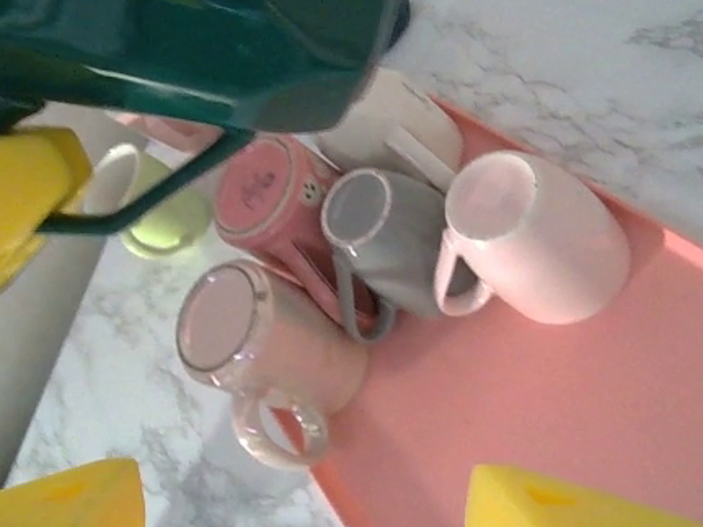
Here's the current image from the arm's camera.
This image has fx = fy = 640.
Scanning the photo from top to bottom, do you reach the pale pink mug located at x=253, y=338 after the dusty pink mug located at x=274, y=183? yes
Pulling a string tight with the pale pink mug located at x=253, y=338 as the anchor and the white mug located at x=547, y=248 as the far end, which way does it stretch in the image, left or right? right
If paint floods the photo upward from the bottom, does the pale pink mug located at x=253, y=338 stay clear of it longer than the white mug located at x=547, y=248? no
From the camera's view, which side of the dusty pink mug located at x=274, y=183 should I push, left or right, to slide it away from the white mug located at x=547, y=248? right
